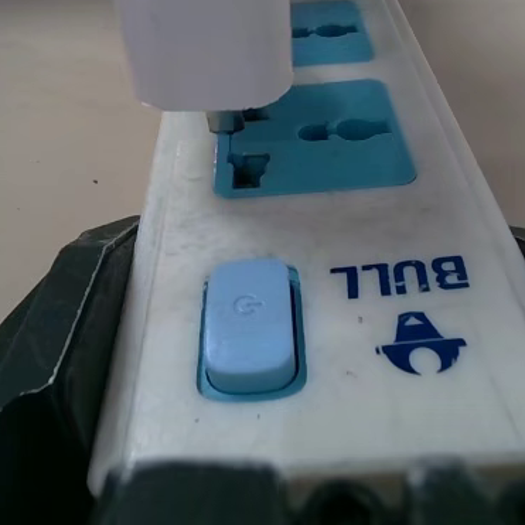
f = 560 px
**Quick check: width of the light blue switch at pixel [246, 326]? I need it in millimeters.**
About 11 millimeters

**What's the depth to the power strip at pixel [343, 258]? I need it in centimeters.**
About 7.5 centimeters

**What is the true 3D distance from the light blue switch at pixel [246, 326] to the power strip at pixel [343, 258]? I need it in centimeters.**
About 1.7 centimeters

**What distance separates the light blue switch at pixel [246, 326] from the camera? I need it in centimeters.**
About 6.6 centimeters

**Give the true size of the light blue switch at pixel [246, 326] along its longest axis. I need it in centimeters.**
About 1.7 centimeters

